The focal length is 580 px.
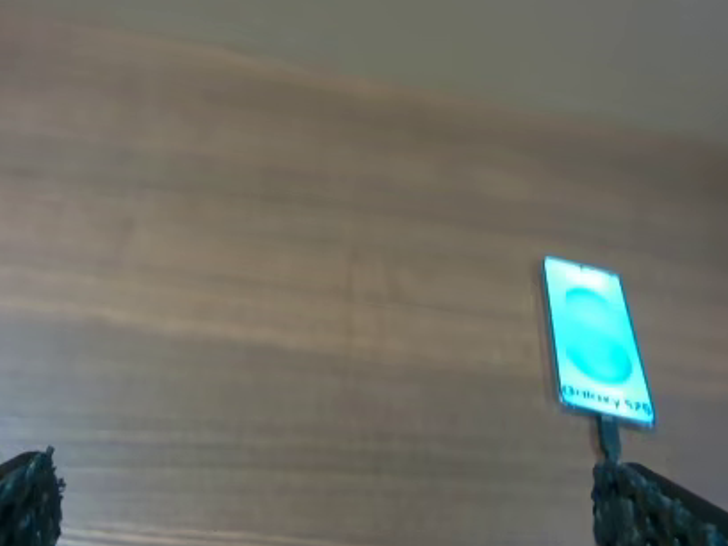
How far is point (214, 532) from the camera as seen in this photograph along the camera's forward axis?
0.29 meters

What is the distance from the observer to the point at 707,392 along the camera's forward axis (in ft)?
1.45

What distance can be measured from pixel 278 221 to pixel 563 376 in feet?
0.79

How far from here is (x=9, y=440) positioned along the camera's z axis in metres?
0.29

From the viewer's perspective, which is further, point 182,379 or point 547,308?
point 547,308

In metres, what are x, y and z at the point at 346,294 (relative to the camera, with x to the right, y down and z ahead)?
(-0.014, 0.016, 0.421)

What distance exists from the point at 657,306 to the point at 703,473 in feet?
0.50

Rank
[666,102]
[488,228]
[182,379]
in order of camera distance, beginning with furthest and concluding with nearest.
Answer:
[666,102], [488,228], [182,379]

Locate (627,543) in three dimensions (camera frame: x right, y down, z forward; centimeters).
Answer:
(4.1, 4.3, 9.1)

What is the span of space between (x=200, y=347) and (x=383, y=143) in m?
0.30

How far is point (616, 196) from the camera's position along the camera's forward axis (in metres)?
0.60

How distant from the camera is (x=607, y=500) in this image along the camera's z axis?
0.10 metres

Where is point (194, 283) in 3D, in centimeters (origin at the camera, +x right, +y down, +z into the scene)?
(-11.7, 0.7, 39.4)

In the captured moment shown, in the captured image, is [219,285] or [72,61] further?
[72,61]

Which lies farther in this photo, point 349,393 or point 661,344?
point 661,344

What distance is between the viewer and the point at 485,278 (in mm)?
468

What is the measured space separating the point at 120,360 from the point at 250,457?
0.328ft

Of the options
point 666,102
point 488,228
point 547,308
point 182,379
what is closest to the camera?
point 182,379

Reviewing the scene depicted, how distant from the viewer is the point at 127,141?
47.9 cm

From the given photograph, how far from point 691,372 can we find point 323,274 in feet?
0.96

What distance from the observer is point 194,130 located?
511 millimetres

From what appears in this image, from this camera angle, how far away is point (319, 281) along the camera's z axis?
42.3 cm

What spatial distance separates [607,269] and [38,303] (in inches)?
17.67
